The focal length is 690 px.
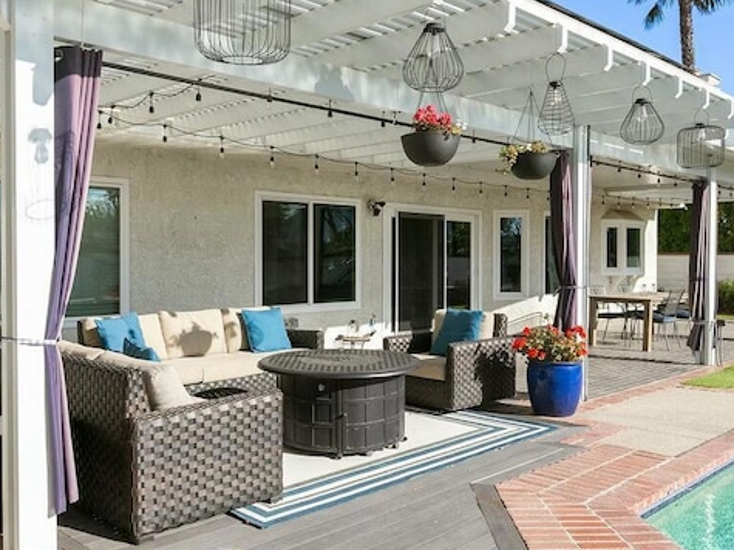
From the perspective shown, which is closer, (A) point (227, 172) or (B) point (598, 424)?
(B) point (598, 424)

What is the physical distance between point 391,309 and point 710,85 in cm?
568

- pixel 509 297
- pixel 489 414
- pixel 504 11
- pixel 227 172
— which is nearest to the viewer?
pixel 504 11

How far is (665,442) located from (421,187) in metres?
6.70

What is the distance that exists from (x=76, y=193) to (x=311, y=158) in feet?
19.8

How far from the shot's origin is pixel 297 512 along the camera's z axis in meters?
4.24

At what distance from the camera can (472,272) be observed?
42.6ft

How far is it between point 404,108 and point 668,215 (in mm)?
18182

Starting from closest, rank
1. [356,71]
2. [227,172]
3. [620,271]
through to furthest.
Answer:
[356,71] → [227,172] → [620,271]

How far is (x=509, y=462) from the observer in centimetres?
534

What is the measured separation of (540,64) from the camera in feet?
19.7

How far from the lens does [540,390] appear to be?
269 inches

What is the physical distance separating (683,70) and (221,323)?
5523mm

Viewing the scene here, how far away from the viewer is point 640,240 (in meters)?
17.2

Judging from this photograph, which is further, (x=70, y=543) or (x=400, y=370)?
(x=400, y=370)

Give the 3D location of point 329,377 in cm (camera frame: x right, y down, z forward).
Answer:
(-28, 79, 529)

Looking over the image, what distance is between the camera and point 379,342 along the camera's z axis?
36.2 feet

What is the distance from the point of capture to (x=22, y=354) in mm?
3561

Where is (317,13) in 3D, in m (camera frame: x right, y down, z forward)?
(-0.34, -1.78, 4.73)

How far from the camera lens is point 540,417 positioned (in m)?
6.82

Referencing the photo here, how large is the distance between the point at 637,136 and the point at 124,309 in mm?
6410

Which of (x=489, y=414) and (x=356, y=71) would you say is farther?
(x=489, y=414)

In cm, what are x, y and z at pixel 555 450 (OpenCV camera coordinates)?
(153, 143, 568)
